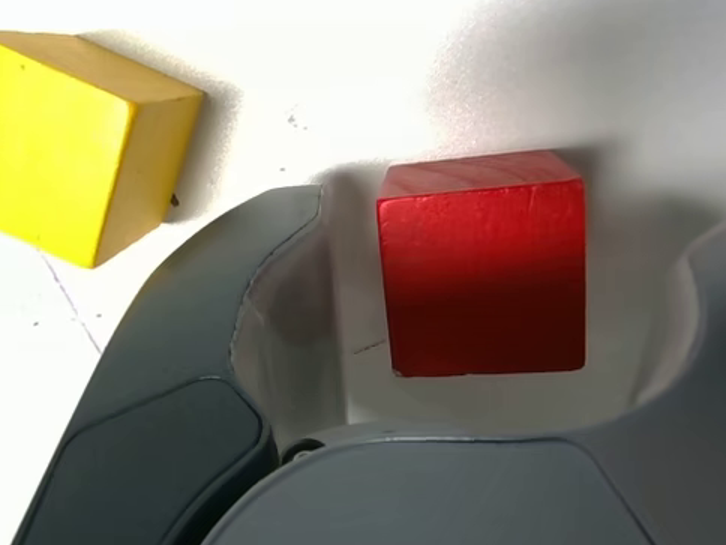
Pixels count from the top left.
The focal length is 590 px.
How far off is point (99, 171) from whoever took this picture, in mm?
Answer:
about 119 mm
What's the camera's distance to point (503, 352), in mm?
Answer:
about 123 mm
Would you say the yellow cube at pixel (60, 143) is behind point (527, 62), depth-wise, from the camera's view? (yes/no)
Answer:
no
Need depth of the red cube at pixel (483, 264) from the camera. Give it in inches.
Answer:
about 4.6 in
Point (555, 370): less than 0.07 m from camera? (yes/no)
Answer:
no
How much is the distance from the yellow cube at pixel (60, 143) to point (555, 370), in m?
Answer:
about 0.113 m
